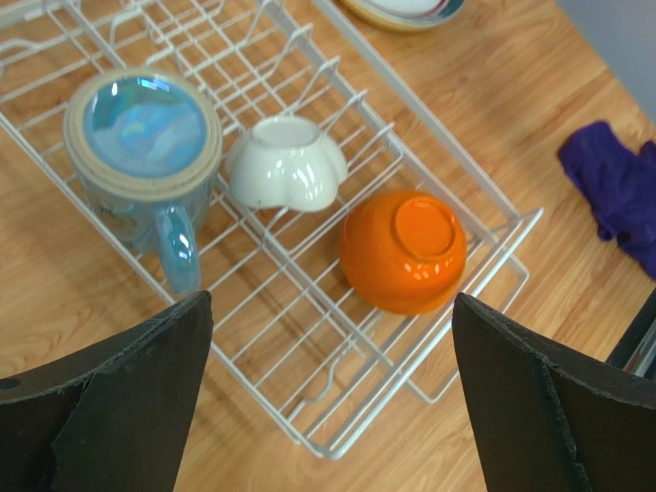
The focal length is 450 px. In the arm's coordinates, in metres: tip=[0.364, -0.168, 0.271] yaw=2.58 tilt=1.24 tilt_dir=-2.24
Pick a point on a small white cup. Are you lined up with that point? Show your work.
Small white cup: pixel (287, 161)
Where the gripper would land, going straight down: (243, 368)
Gap right in the image ≈ 0.008 m
Gap up in the image ≈ 0.136 m
Image right, in the arm's axes = (cos(yaw), sin(yaw)) = (cos(2.58), sin(2.58)) = (-0.846, 0.533)
Image up, in the arm's axes = (-sin(yaw), cos(yaw)) = (-0.533, -0.846)
Move = gap right * image right + gap up * image up = 0.008 * (-0.846, 0.533) + 0.136 * (-0.533, -0.846) = (-0.079, -0.111) m
New position = tip + move = (0.364, -0.168) + (-0.079, -0.111) = (0.285, -0.279) m
Distance to move = sqrt((-0.079)^2 + (-0.111)^2) = 0.136 m
Lined up (within 0.02 m)? 0.136 >= 0.02, so no
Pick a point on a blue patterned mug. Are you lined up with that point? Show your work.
Blue patterned mug: pixel (141, 120)
Where the gripper would land, going straight down: (243, 368)
Gap right in the image ≈ -0.085 m
Gap up in the image ≈ 0.118 m
Image right, in the arm's axes = (cos(yaw), sin(yaw)) = (cos(2.58), sin(2.58)) = (-0.846, 0.533)
Image up, in the arm's axes = (-sin(yaw), cos(yaw)) = (-0.533, -0.846)
Move = gap right * image right + gap up * image up = -0.085 * (-0.846, 0.533) + 0.118 * (-0.533, -0.846) = (0.009, -0.145) m
New position = tip + move = (0.364, -0.168) + (0.009, -0.145) = (0.373, -0.313) m
Distance to move = sqrt(0.009^2 + (-0.145)^2) = 0.145 m
Lined up (within 0.02 m)? 0.145 >= 0.02, so no
